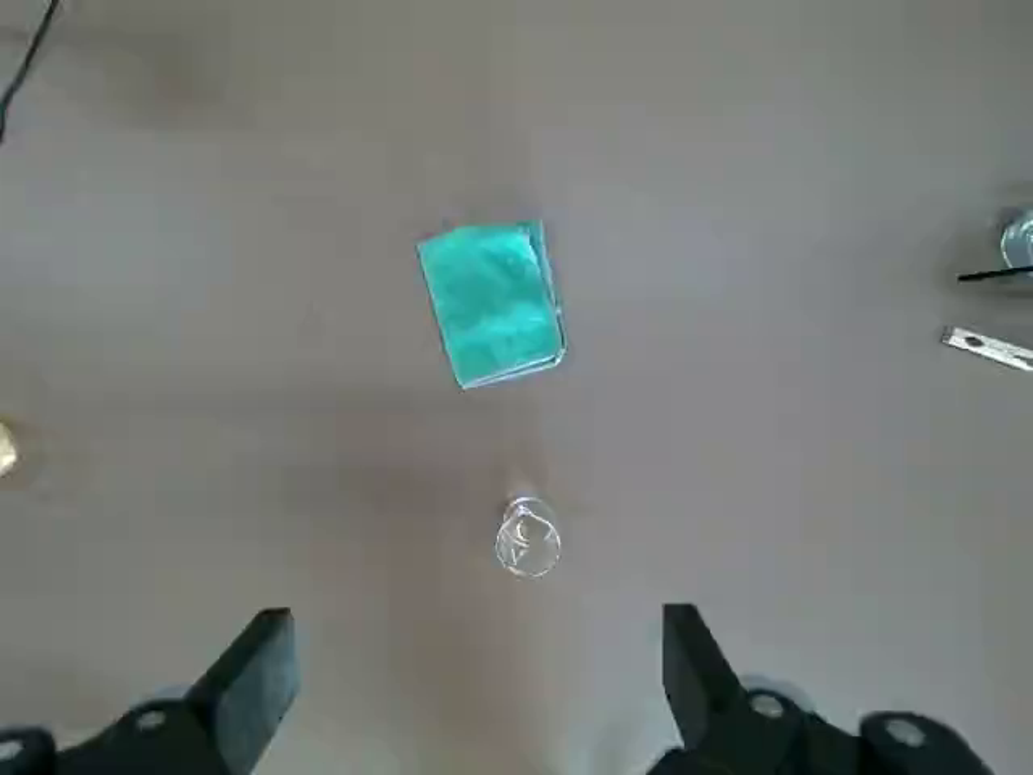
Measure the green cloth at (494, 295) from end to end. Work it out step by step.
Real size ≈ 14.6 cm
Endpoints: (477, 226), (514, 375)
Apparent size = √((514 − 477)² + (375 − 226)²) = 154 px
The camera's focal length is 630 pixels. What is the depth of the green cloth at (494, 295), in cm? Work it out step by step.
Depth = focal length × real size / apparent size = 630 × 14.6 / 154 = 59.7 cm
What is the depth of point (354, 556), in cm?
65.3
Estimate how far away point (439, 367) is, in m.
0.62
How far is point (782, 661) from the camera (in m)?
0.66
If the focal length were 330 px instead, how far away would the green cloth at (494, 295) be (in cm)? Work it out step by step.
Depth = focal length × real size / apparent size = 330 × 14.6 / 154 = 31.3 cm
